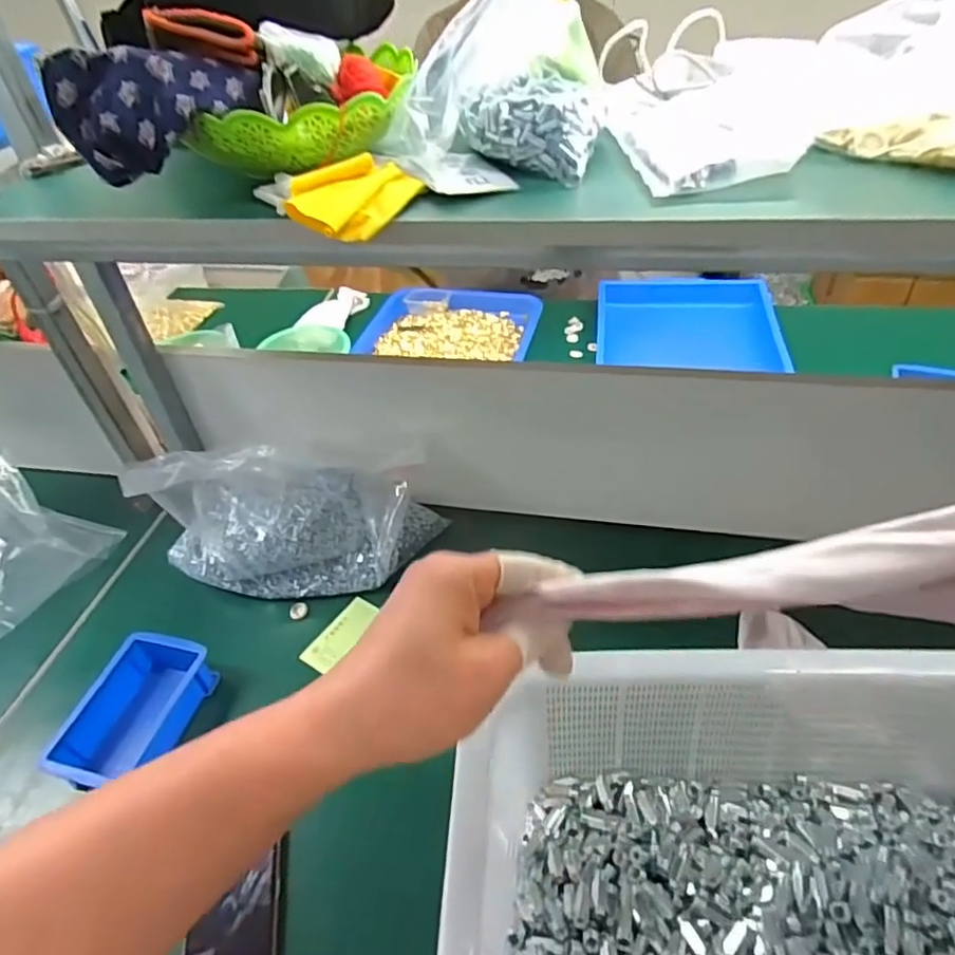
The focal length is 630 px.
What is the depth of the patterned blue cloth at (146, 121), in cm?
42.5
